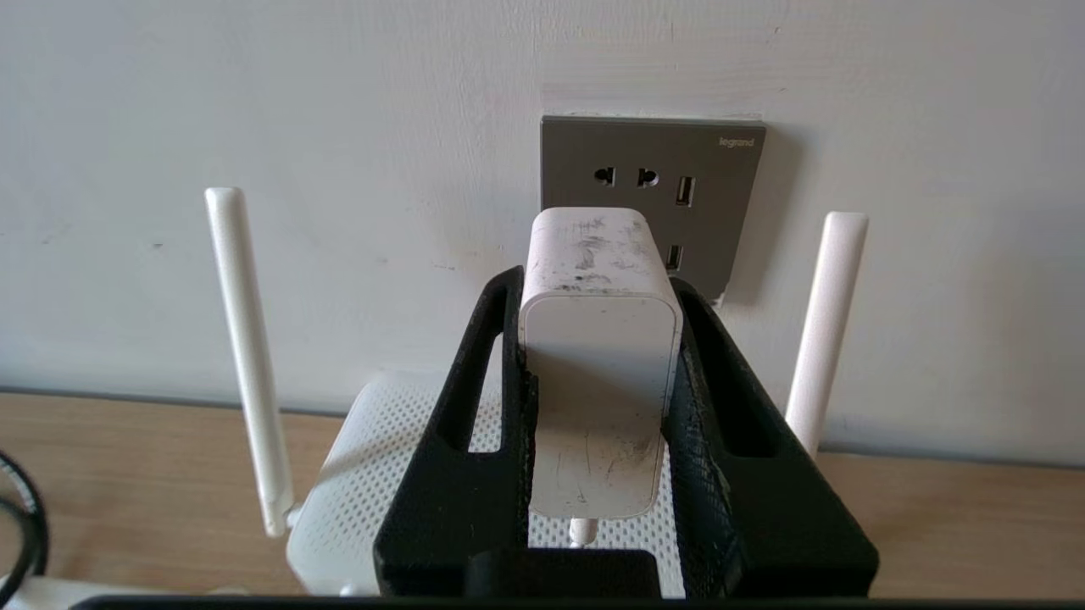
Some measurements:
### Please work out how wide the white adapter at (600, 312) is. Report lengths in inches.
About 1.1 inches across.

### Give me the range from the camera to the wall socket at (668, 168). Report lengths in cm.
Roughly 22.9 centimeters.

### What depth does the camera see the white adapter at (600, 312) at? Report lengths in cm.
Depth: 9.5 centimeters.

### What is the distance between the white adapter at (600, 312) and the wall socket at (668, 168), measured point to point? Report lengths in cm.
Estimated: 15.3 centimeters.

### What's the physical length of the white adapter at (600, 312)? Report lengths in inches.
Around 2.6 inches long.

